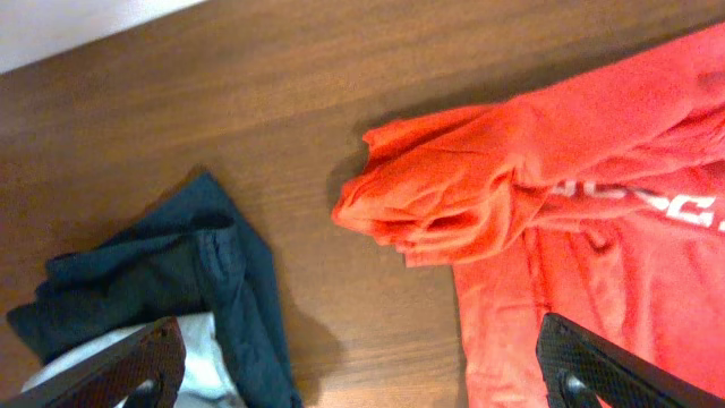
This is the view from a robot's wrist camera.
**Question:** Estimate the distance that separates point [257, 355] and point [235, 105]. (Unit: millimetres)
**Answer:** 254

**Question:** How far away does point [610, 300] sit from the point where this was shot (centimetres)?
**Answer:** 31.2

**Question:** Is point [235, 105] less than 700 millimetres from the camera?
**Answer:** yes

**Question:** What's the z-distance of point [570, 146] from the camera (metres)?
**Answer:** 0.285

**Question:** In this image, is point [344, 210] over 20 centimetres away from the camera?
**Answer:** yes

